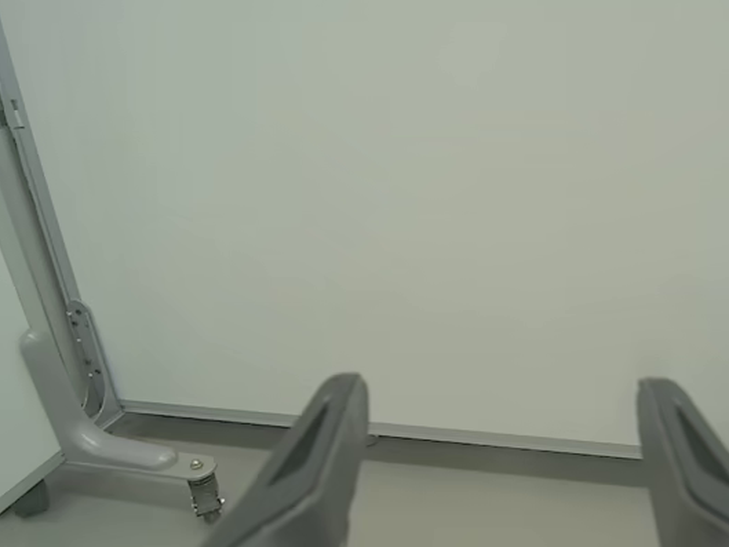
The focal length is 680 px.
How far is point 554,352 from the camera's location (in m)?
0.79

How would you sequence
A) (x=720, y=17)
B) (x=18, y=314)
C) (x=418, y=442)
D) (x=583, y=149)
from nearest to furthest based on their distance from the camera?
(x=720, y=17) → (x=583, y=149) → (x=18, y=314) → (x=418, y=442)

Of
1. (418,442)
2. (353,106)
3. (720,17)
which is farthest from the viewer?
(418,442)

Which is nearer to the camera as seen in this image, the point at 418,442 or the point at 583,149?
the point at 583,149

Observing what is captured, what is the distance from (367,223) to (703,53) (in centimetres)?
40.5

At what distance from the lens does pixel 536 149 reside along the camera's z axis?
718mm

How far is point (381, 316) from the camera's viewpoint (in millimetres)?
855

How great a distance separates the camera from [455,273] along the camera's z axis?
80.0cm

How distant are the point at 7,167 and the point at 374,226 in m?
0.44

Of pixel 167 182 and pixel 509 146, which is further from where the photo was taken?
pixel 167 182

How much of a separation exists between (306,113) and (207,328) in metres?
0.33

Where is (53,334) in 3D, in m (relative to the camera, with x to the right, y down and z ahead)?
(-0.389, 0.080, 0.922)

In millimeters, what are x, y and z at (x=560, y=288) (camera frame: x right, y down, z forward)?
(225, 17, 758)

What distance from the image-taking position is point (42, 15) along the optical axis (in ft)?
2.86

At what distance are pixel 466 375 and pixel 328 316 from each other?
192mm

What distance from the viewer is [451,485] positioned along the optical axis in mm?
889

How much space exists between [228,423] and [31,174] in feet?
1.40

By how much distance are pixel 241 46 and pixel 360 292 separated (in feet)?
1.00

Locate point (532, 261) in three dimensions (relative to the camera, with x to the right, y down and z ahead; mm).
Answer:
(193, -14, 761)

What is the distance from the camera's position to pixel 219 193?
0.88m

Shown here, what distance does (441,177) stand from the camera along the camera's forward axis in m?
0.77

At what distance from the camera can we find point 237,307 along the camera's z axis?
0.93 meters
